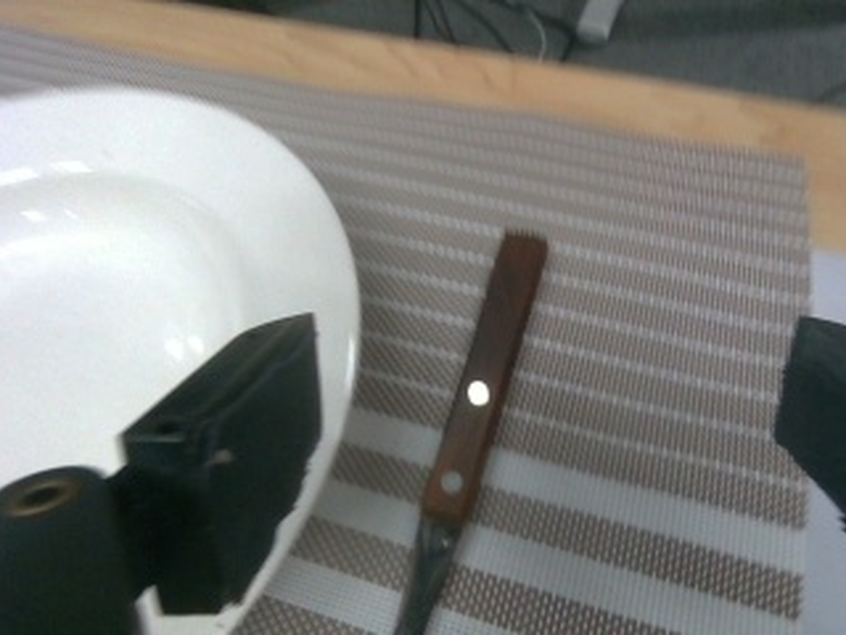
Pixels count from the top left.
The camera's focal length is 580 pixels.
The physical width of the brown handle at x=450, y=496 comes out to 13 millimetres.
Seen from the camera, the brown handle at x=450, y=496 lies at a depth of 157 millimetres.
The physical length of the brown handle at x=450, y=496 comes to roughly 96 millimetres.
